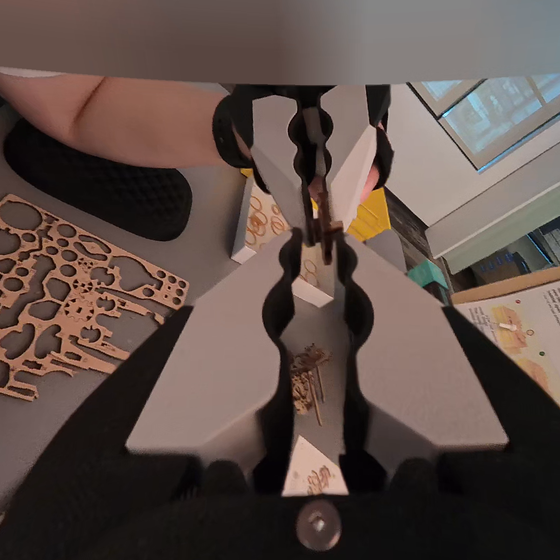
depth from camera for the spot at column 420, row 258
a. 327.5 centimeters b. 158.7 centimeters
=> a
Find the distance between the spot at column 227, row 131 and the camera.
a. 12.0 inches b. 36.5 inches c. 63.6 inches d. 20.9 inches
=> a
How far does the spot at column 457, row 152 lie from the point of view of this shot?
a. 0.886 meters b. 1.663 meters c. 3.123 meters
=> c
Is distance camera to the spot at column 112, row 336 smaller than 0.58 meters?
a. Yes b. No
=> a
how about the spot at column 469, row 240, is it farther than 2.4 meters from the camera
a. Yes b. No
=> a
